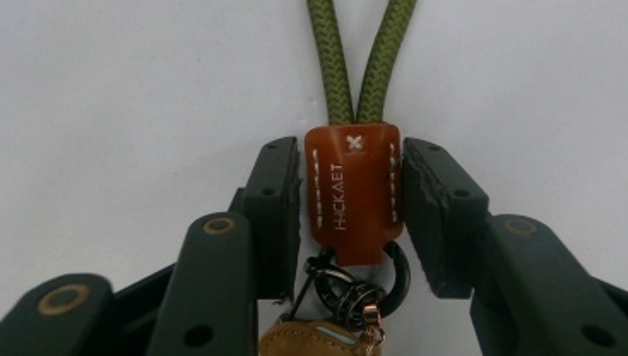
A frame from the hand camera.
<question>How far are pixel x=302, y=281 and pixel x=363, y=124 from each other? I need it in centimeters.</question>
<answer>My estimate is 5.3 centimeters.</answer>
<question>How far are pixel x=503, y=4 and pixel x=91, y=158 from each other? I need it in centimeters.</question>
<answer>My estimate is 12.8 centimeters.</answer>
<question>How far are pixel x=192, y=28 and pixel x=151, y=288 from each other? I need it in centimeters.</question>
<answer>My estimate is 7.3 centimeters.</answer>
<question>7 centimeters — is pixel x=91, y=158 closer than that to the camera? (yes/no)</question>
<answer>no</answer>
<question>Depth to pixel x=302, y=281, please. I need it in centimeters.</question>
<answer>That's 11.5 centimeters.</answer>
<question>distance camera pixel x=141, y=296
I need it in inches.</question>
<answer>About 2.6 inches from the camera.</answer>
